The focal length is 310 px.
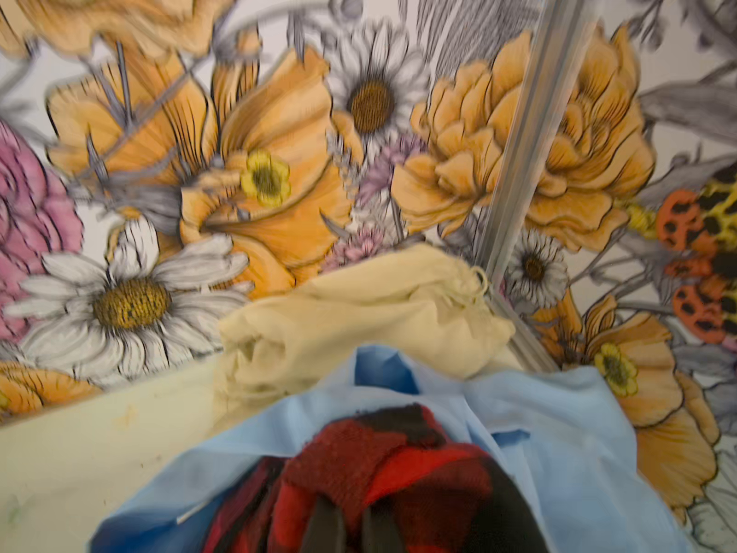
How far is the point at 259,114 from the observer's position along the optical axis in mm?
325

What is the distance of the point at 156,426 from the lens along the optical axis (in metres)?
0.43

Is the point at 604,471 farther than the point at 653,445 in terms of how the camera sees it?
No

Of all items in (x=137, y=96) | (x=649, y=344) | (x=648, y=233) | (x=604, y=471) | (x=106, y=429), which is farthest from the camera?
(x=106, y=429)

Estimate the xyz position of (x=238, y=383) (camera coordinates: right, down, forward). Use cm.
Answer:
(-18.5, 14.2, 42.3)

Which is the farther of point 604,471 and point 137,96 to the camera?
point 604,471

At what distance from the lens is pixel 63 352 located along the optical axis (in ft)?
1.40

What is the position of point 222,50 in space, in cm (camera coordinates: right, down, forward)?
(-13.4, -19.1, 28.3)

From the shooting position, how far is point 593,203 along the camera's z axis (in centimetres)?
38.9

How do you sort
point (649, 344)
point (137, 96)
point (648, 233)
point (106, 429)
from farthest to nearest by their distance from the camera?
1. point (106, 429)
2. point (649, 344)
3. point (648, 233)
4. point (137, 96)

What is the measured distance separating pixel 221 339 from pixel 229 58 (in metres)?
0.38

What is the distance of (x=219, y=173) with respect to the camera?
13.66 inches

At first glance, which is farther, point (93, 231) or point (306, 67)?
point (93, 231)

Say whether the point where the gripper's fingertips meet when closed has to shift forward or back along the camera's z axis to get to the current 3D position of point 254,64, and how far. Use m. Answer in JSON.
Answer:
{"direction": "forward", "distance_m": 0.205}

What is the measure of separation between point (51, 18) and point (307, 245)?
0.30 meters

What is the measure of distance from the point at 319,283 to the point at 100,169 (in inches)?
11.13

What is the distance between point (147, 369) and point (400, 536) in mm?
595

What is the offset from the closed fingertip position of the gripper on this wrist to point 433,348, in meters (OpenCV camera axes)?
(0.091, 0.037, 0.322)

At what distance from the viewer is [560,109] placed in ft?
1.30

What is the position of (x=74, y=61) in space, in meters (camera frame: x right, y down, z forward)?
(-0.246, -0.168, 0.253)

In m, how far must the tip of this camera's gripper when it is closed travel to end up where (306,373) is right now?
0.29

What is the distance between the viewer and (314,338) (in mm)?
365

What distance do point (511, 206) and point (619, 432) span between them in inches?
12.16

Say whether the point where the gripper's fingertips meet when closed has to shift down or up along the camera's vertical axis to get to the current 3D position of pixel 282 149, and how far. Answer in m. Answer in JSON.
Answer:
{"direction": "up", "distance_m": 0.189}

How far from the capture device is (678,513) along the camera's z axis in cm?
37.6

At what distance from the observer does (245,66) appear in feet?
0.97

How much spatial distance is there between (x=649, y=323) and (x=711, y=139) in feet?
0.58
